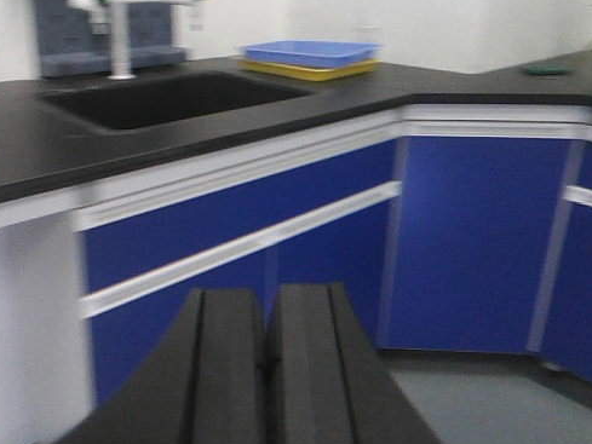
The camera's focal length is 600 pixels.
Q: I'm wondering how far pixel <487, 416> is from pixel <6, 21>. [m]
A: 1.48 m
Q: Where in the image do you see the yellow tray, and how far from the camera (in m)?
A: <306, 69>, 1.43 m
Q: Point to the sink, then give the depth in m.
A: <173, 98>, 1.49 m
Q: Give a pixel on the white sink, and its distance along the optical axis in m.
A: I can't answer that: there isn't a white sink in the photo.
Q: At which pixel can you see the faucet, and how far away, in m?
A: <115, 38>, 1.40 m
Q: Is the gap between the camera and pixel <559, 192> smaller than 2 m?
A: Yes
